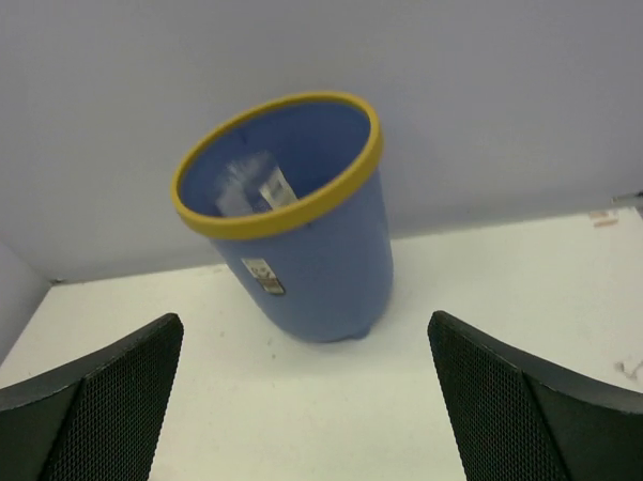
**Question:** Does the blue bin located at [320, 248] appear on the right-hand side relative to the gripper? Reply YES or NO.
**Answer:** YES

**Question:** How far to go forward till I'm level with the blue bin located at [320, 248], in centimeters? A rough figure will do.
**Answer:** 20 cm

